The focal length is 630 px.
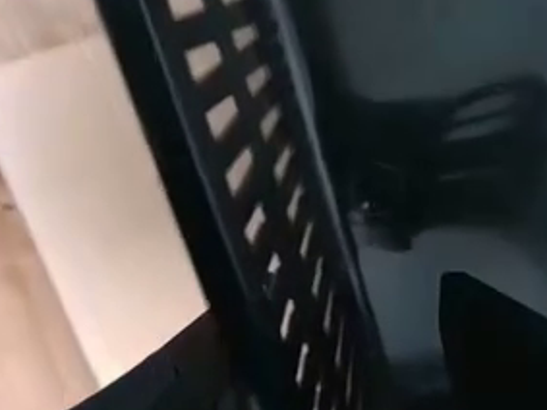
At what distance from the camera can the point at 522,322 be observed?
0.084m

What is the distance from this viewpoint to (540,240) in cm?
12.5

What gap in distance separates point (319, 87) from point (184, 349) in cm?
5.8

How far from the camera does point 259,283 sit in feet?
0.269

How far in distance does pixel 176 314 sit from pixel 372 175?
49mm

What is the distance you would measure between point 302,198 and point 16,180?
56 mm

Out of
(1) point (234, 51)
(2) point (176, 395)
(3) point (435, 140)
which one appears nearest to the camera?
(2) point (176, 395)

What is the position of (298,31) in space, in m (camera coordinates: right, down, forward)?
(0.005, -0.031, 0.112)

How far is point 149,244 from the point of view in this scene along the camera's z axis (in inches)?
4.98

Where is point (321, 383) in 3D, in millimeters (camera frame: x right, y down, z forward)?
(8, 28, 99)

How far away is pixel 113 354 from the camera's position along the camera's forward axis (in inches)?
5.28

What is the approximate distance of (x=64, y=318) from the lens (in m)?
0.131

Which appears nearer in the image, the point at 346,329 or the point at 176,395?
the point at 176,395

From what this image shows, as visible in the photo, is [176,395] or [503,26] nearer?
[176,395]

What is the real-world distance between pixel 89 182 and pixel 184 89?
0.189 feet

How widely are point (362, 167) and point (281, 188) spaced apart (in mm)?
27

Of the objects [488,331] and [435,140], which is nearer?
[488,331]

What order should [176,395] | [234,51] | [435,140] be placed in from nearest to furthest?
[176,395], [234,51], [435,140]

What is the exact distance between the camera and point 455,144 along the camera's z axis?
0.389ft

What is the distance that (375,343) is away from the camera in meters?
0.131

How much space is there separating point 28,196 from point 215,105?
0.197 ft

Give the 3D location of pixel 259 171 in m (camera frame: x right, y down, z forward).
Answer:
(-0.002, -0.005, 0.091)

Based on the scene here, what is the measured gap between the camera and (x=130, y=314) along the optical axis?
0.131 m
